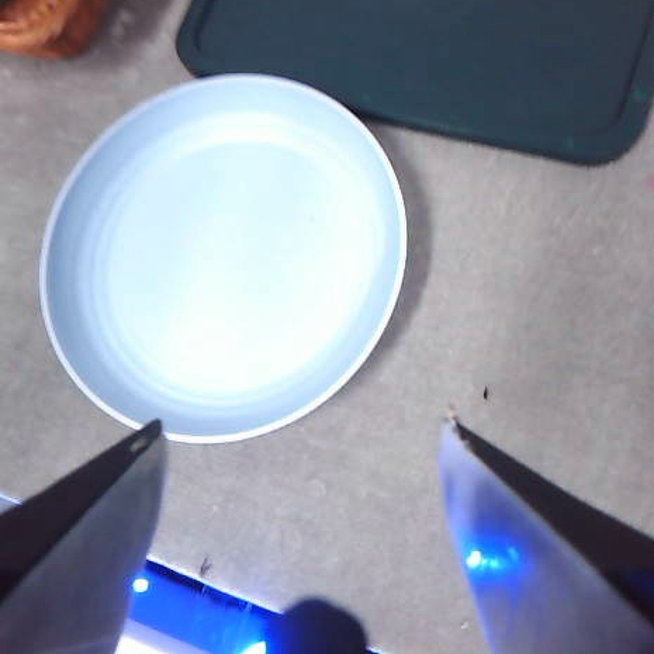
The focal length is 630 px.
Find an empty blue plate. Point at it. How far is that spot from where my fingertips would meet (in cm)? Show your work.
Where the fingertips would meet: pixel (308, 466), depth ≈ 12.3 cm
Empty blue plate: pixel (221, 253), depth ≈ 35.9 cm
Ahead = object depth - fingertip depth = 35.9 - 12.3 = 23.6 cm
Right of the fingertips ≈ -4.8 cm
Down from the fingertips ≈ -6.4 cm
Straight-line distance = sqrt(ahead^2 + right^2 + down^2) = sqrt(23.6^2 + (-4.8)^2 + (-6.4)^2) = 24.9 cm
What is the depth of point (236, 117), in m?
0.37
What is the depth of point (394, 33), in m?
0.36
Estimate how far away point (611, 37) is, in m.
0.33
